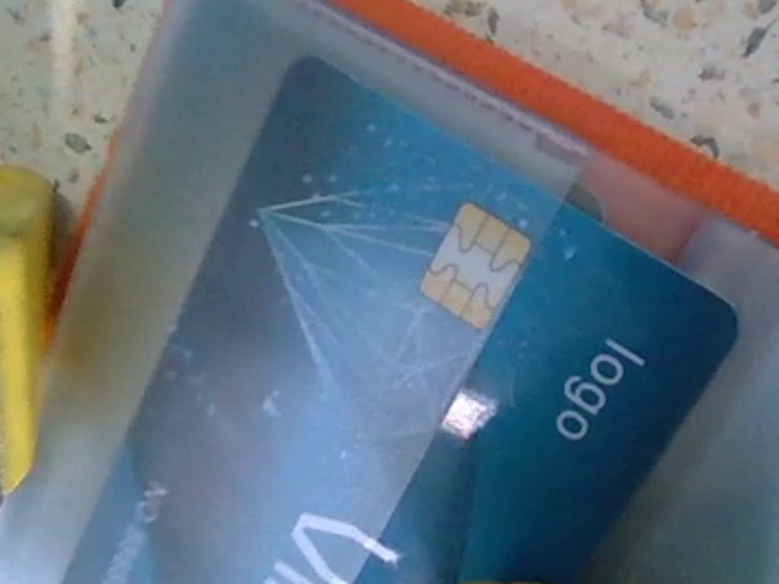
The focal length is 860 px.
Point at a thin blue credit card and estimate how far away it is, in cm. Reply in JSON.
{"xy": [423, 377], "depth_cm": 9.6}
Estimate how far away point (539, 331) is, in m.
0.09
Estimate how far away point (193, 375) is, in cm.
10.6
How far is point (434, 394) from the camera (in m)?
0.10
